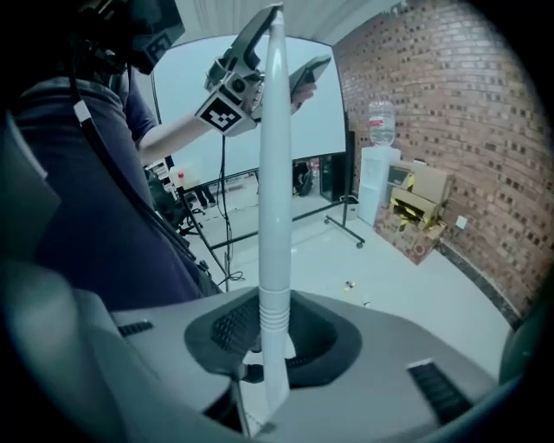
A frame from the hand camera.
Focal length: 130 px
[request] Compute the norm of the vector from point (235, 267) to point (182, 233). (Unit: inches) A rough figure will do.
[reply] Around 47 in.
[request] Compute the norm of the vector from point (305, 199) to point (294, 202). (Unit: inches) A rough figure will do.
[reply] Around 8 in.
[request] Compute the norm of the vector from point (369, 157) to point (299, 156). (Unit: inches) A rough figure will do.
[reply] Around 34 in.
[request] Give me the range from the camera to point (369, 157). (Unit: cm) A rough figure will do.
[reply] Estimated at 107 cm.
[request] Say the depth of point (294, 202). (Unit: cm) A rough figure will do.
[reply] I'd say 223 cm.
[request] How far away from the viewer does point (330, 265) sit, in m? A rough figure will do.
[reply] Point (330, 265) sits about 1.03 m away.
